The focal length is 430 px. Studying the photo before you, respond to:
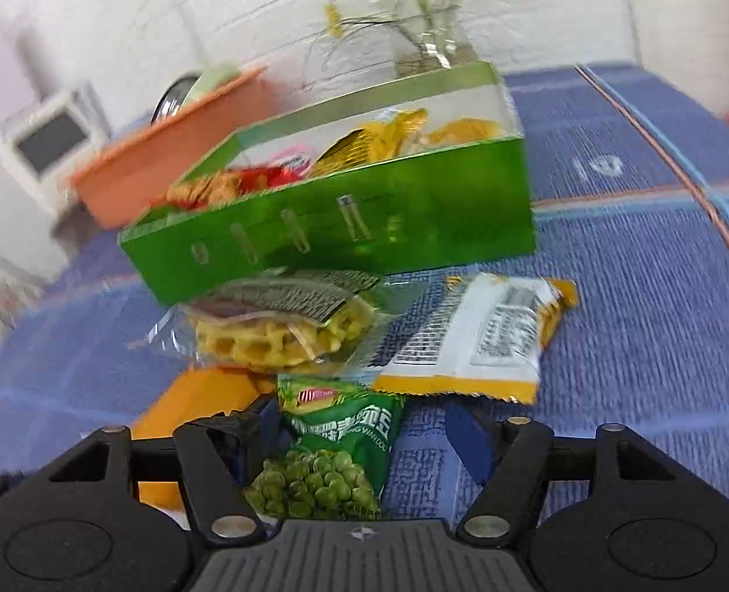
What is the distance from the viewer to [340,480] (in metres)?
0.12

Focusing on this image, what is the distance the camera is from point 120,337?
0.31 metres

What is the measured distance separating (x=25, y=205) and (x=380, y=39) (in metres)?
0.68

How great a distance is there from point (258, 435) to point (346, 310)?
0.09m

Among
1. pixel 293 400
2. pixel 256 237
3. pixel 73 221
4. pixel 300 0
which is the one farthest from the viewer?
pixel 73 221

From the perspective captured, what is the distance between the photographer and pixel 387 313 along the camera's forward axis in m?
0.22

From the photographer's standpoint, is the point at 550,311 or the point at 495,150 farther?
the point at 495,150

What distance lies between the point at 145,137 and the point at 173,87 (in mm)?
88

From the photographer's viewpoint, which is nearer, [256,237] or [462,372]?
[462,372]

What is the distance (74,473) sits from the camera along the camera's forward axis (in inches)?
2.64

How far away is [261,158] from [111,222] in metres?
0.30

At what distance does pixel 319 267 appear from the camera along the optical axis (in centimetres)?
25.8

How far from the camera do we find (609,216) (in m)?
0.22

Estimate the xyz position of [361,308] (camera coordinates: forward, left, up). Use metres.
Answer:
(0.201, 0.001, -0.006)

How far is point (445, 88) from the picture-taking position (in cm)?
35.4

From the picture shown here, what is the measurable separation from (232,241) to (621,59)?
0.58 m

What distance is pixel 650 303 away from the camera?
0.17m

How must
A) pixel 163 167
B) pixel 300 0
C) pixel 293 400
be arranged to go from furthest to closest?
pixel 300 0 > pixel 163 167 > pixel 293 400

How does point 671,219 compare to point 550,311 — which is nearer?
point 550,311

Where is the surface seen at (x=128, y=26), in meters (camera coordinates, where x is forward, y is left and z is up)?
(0.582, 0.428, 0.487)

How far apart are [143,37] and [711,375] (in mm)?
865

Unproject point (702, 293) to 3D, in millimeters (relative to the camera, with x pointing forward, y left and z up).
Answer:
(158, -160, 1)

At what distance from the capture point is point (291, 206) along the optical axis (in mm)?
231
